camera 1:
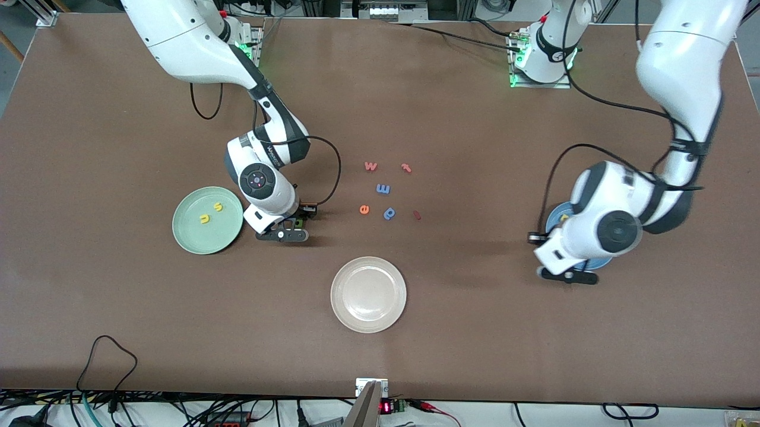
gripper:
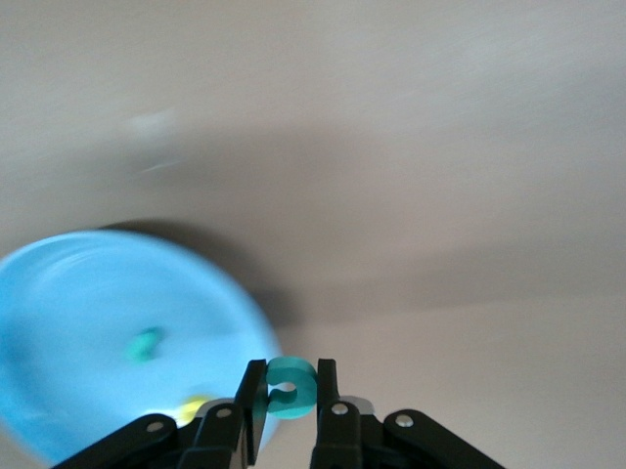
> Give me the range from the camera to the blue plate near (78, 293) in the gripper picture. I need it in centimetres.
24.3 cm from the camera.
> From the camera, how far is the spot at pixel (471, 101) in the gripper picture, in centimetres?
20.2 cm from the camera.
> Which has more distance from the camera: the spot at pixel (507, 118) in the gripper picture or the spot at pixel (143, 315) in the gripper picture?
The spot at pixel (143, 315) in the gripper picture.
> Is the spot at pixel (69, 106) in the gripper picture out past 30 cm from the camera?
no
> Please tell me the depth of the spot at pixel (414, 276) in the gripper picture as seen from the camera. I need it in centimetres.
Maybe 23.6 cm.
